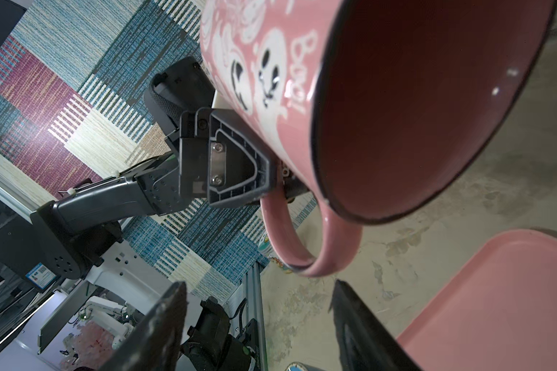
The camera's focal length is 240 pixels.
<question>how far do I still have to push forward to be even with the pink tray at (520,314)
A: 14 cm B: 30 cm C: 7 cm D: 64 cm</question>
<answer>C</answer>
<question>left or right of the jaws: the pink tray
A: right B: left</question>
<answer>A</answer>
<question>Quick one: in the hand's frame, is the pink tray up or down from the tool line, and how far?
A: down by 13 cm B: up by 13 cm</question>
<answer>A</answer>
